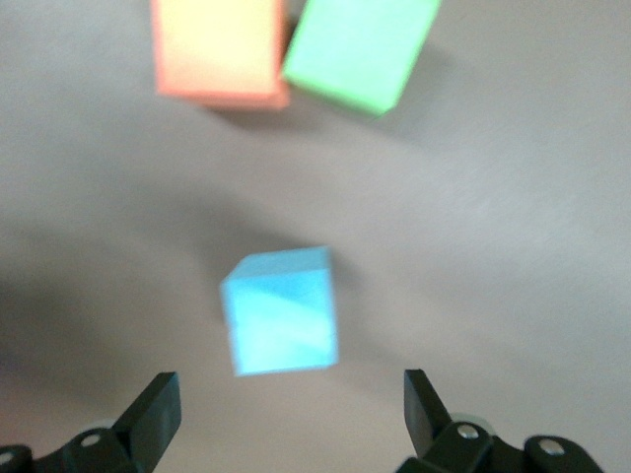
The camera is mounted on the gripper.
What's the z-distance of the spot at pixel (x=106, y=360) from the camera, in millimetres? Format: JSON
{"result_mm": 300}
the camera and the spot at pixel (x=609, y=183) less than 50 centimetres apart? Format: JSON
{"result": true}
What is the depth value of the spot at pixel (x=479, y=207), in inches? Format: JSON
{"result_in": 10.5}
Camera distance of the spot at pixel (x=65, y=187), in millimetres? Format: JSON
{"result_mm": 273}
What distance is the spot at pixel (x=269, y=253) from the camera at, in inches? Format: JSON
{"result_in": 10.9}
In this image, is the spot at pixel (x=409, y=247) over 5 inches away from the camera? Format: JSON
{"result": true}
